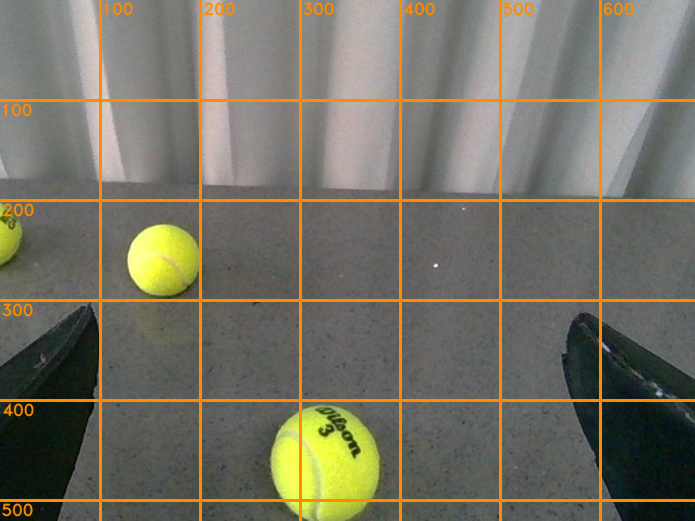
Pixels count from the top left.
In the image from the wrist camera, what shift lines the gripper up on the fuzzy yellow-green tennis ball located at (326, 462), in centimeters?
2.0 centimetres right / 22.3 centimetres down
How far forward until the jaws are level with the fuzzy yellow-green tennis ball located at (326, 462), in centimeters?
around 12.7 centimetres
